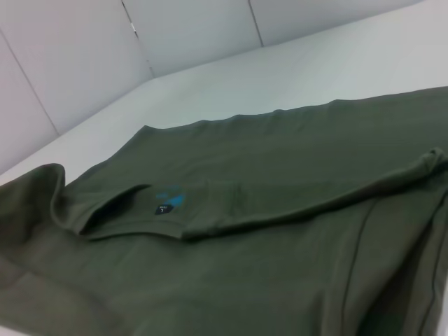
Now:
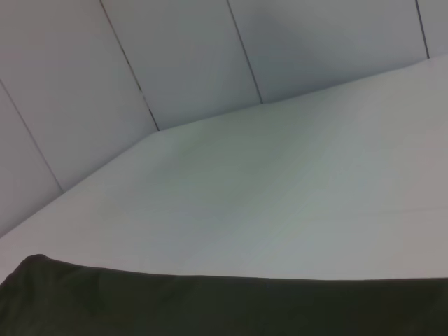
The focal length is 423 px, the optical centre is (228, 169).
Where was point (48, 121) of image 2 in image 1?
[43, 63]
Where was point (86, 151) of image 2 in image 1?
[82, 96]
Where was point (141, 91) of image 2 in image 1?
[137, 36]
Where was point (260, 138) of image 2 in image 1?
[262, 77]
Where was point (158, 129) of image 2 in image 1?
[154, 76]
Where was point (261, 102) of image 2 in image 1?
[262, 45]
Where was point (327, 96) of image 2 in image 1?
[331, 36]
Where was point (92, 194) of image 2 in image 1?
[90, 136]
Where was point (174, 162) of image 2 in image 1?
[173, 104]
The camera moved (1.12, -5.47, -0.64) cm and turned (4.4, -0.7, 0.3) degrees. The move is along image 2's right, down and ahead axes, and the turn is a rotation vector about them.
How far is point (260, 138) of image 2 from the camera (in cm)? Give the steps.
Match in image 1: (262, 77)
Lens distortion: small
Without the rotation = (262, 77) rotated by (-4.4, 0.7, -0.3) degrees = (266, 110)
Shift in y = 110 − 138 = -28 px
Pixels from centre = 110 − 169 = -59 px
Depth = (focal length × move down − pixels from centre × move ahead) ÷ shift = (423 × (-5.47) − (-59) × (-0.64)) ÷ (-28) = (-2313.81 − 37.76) ÷ (-28) = -2351.57 ÷ (-28) = 84.0 cm
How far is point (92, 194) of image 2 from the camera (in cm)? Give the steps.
Match in image 1: (90, 136)
Lens distortion: small
Without the rotation = (90, 136) rotated by (-4.4, 0.7, -0.3) degrees = (96, 169)
Shift in y = 169 − 194 = -25 px
Pixels from centre = 169 − 169 = 0 px
Depth = (focal length × move down − pixels from centre × move ahead) ÷ shift = (423 × (-5.47) − 0 × (-0.64)) ÷ (-25) = (-2313.81 − 0) ÷ (-25) = -2313.81 ÷ (-25) = 92.6 cm
